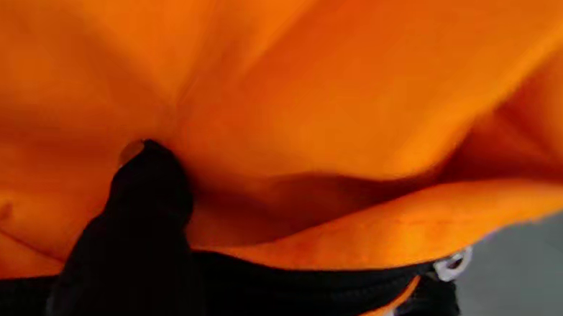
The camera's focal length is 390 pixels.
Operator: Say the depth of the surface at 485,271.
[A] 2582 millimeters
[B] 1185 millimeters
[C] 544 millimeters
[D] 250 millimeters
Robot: C
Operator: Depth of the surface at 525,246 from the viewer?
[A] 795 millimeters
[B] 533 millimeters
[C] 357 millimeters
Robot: B
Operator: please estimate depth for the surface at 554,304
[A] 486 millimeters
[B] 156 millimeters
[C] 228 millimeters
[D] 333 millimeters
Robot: A
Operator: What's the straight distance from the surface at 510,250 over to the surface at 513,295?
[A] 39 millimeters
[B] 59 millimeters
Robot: B
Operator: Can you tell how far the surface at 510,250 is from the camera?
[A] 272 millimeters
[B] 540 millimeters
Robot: B
